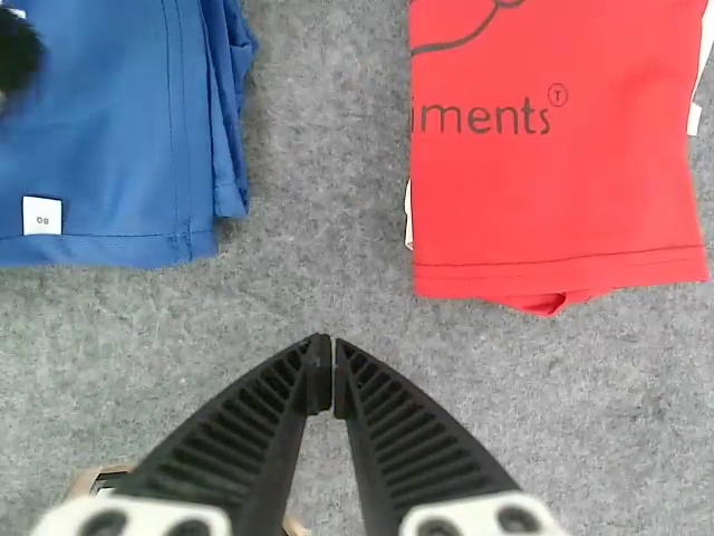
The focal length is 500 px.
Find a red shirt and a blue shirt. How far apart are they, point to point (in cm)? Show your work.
Red shirt: pixel (546, 145), depth ≈ 24.3 cm
Blue shirt: pixel (111, 124), depth ≈ 22.0 cm
Offset across the image ≈ 19.8 cm
Depth offset = 24.3 − 22.0 = 2.3 cm
Total distance = √(offset across the image² + depth offset²) = √(19.8² + 2.3²) = 19.9 cm
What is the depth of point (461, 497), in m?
0.081
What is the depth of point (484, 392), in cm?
29.2
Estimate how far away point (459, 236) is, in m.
0.239
